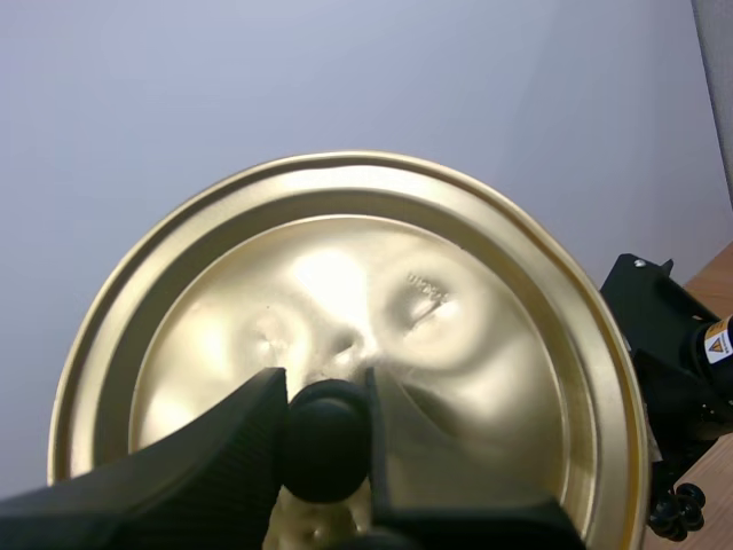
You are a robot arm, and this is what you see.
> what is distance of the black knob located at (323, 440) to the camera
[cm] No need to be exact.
11 centimetres
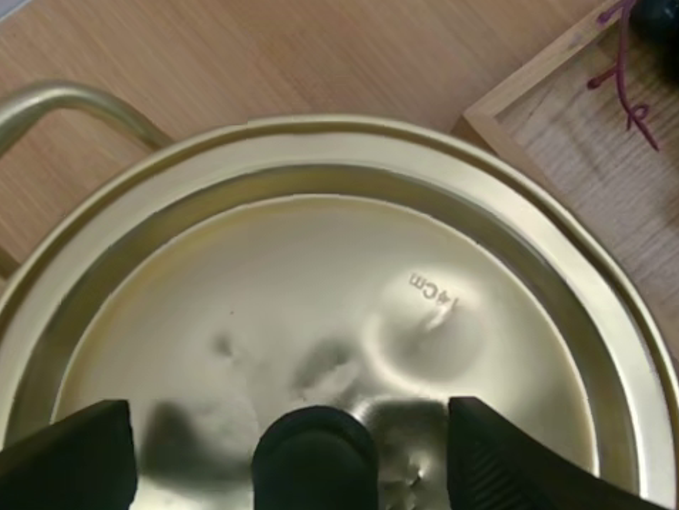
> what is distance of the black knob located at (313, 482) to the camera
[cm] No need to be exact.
10 centimetres
